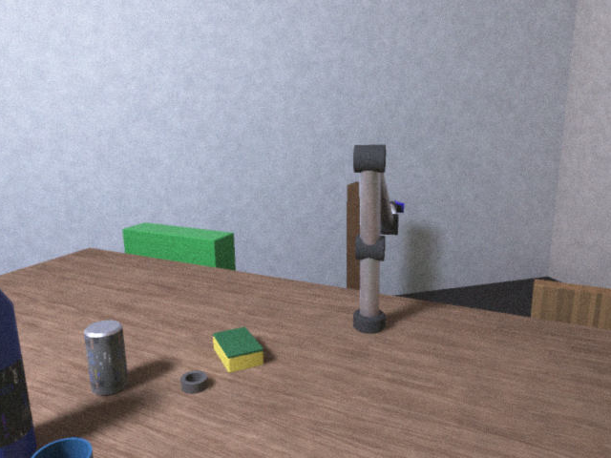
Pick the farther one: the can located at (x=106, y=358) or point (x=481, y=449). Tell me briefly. It's the can located at (x=106, y=358).
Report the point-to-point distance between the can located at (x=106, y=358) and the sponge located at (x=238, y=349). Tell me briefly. They're about 245 mm apart.
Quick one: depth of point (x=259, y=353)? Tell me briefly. Roughly 973 mm.
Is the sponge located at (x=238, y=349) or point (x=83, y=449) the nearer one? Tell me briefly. Going with point (x=83, y=449).
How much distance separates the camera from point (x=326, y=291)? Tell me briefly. Around 1377 mm.
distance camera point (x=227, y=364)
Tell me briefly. 954 mm from the camera.
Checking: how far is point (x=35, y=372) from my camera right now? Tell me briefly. 959 mm.
